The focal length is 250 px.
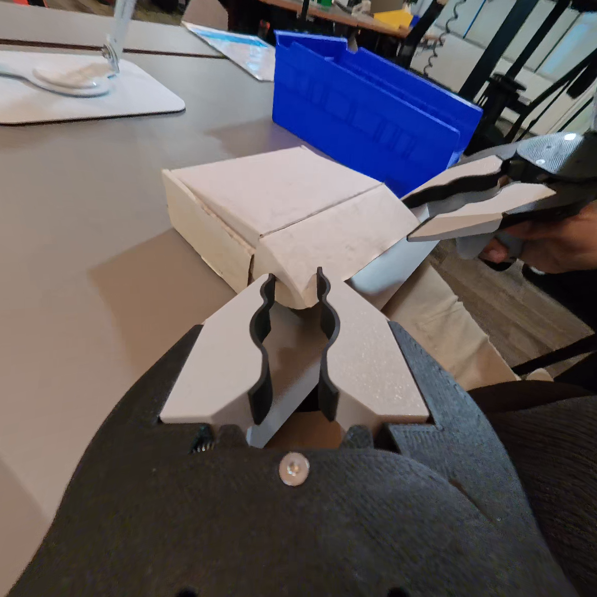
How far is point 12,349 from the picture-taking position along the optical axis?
0.463 feet

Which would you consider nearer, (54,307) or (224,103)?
(54,307)

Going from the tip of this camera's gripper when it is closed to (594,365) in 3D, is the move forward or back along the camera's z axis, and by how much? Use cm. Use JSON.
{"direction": "forward", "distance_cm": 17.0}

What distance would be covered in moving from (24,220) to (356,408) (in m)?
0.269

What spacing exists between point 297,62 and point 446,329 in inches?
16.12

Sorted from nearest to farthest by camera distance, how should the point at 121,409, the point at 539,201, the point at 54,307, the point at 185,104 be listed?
the point at 121,409, the point at 54,307, the point at 539,201, the point at 185,104

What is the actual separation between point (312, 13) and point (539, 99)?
1742mm

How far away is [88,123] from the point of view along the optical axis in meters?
0.280

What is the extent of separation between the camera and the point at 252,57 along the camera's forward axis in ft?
1.949

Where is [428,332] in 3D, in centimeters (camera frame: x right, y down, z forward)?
(16.8, 4.4, 32.3)

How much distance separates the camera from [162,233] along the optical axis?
21.8 centimetres

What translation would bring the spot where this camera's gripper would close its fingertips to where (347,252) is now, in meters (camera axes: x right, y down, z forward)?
(0.033, -0.017, 0.018)

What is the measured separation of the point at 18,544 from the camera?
103 mm

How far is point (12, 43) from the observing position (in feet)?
1.110

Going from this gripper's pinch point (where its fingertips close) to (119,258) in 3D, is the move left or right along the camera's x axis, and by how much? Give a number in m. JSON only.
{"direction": "left", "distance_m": 0.138}

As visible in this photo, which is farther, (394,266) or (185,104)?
(185,104)

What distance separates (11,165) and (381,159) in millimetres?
400

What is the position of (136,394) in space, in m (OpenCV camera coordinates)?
(-0.044, 0.026, 0.069)

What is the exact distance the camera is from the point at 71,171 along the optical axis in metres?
0.232

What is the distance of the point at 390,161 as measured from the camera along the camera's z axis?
0.349m

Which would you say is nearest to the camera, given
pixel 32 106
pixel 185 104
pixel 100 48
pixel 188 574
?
pixel 188 574

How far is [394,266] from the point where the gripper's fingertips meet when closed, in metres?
0.168

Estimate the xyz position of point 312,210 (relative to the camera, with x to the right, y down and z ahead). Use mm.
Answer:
(10, -62, 176)

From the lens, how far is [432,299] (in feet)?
1.164

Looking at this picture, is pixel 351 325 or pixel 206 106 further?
pixel 206 106

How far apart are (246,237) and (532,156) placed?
245 mm

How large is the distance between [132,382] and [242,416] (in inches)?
4.58
